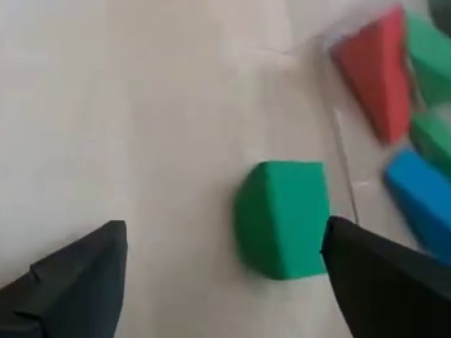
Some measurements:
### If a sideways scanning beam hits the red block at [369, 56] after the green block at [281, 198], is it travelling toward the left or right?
right

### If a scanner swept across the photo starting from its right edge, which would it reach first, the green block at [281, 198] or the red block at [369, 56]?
the red block

